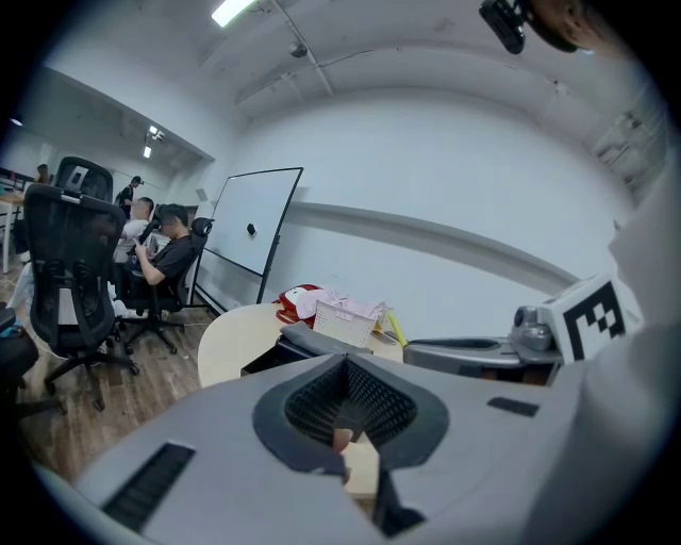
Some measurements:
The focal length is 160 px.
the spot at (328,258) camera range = 123.8 cm
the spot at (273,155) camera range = 149.2 cm
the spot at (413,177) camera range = 93.0 cm
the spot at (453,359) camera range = 10.3 cm
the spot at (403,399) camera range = 5.6 cm
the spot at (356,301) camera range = 82.1 cm
